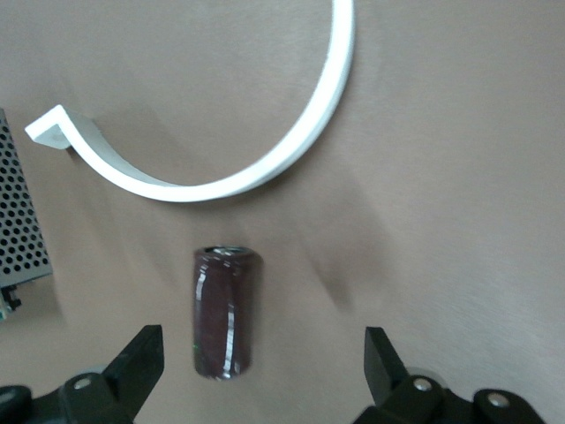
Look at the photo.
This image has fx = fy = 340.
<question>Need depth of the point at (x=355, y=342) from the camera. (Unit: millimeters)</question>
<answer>approx. 178 mm</answer>
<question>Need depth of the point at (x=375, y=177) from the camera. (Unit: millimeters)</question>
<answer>approx. 167 mm</answer>
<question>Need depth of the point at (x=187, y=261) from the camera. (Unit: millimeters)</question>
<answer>approx. 193 mm</answer>
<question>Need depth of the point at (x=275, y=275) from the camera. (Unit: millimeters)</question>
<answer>approx. 183 mm</answer>
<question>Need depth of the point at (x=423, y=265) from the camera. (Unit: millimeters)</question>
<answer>approx. 167 mm</answer>
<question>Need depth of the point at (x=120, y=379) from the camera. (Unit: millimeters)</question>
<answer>approx. 114 mm</answer>
